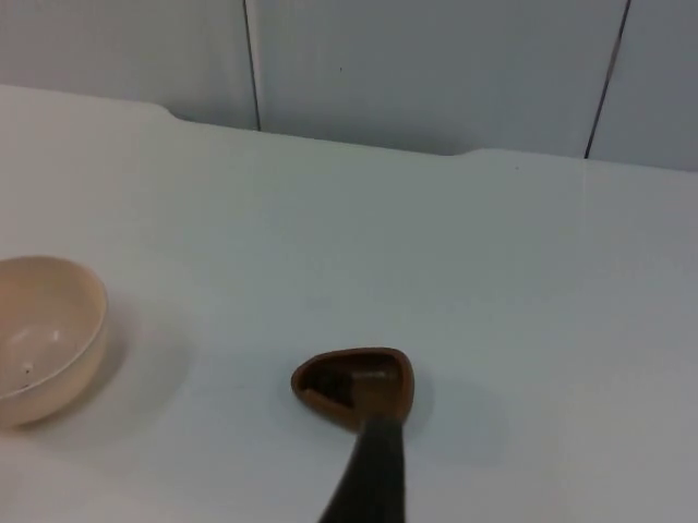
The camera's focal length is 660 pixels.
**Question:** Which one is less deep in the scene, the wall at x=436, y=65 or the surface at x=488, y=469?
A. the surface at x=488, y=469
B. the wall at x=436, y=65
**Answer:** A. the surface at x=488, y=469

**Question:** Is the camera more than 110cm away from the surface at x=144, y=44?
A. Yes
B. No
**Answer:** B. No

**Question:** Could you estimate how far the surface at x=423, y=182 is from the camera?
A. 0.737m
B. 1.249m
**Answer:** A. 0.737m

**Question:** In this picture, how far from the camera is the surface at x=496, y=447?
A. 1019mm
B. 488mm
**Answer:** B. 488mm

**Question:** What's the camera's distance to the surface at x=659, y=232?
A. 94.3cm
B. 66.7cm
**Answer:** B. 66.7cm

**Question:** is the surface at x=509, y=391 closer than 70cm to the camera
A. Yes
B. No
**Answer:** A. Yes

